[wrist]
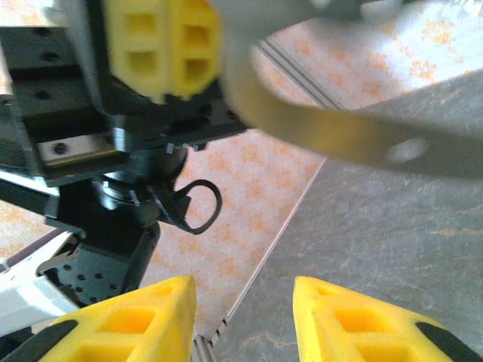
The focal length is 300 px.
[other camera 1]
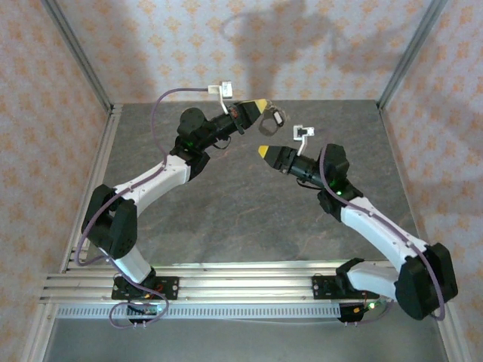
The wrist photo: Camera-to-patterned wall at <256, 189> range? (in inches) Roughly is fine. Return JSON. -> {"estimate_in": 32}
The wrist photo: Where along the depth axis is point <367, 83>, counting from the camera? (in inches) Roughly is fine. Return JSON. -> {"estimate_in": 28}
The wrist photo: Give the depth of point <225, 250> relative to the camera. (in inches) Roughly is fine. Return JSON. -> {"estimate_in": 31}
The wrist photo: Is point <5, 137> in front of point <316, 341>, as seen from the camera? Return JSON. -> {"estimate": false}
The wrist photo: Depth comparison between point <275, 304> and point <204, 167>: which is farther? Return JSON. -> {"estimate": "point <204, 167>"}
